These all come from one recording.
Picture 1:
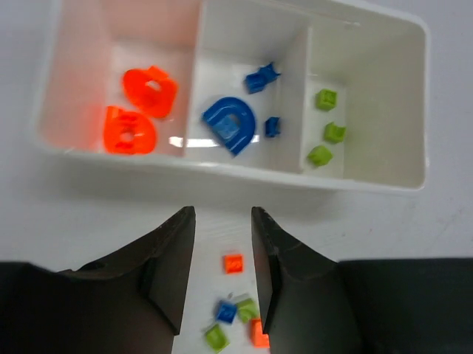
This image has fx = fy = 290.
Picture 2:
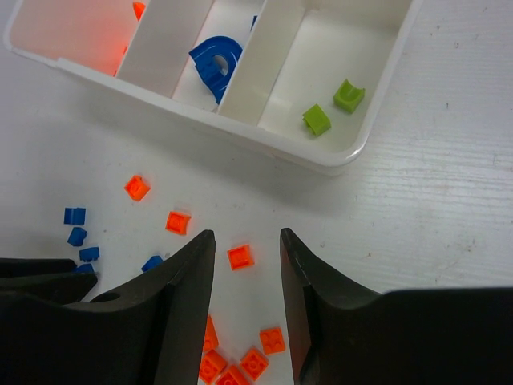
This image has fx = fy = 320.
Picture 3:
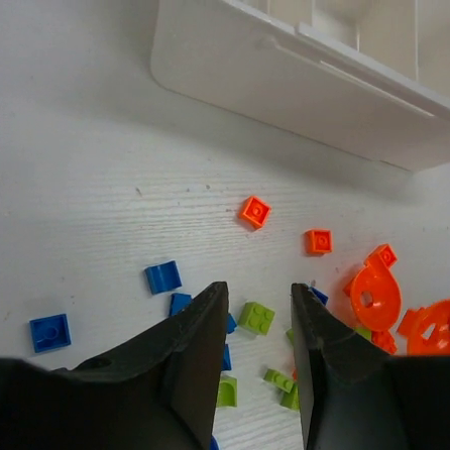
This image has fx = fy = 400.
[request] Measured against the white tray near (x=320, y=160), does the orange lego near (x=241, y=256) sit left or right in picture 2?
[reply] Left
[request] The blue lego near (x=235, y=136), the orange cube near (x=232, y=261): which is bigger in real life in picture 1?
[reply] The blue lego
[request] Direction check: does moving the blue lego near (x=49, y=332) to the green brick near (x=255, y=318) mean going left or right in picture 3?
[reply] Right
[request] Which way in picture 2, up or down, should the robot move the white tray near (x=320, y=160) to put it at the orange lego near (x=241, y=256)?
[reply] Down
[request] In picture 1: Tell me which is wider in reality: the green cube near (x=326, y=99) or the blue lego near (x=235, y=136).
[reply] The blue lego
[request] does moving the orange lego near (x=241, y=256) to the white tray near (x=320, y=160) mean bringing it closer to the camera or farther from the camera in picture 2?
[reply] Closer
